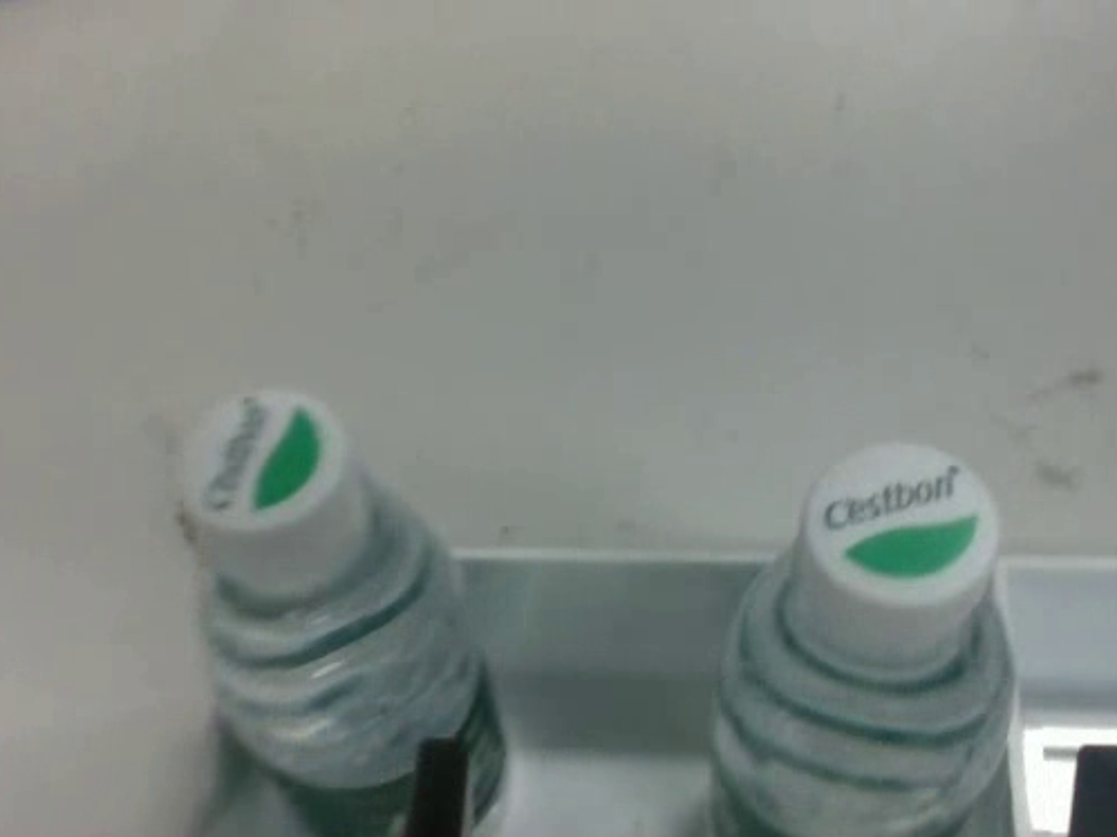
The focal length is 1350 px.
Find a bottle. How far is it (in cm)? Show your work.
Pixel: (867, 681)
Endpoints: (723, 662), (1010, 706)
Size in the image = √((1010 − 723)² + (706 − 662)²) = 290 px
Physical size ≈ 5.6 cm
Distance from the camera = focal length × physical size / size in the image = 1350 × 5.6 / 290 = 26.1 cm
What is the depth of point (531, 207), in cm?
51.3
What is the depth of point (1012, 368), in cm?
45.7
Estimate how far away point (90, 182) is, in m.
0.543
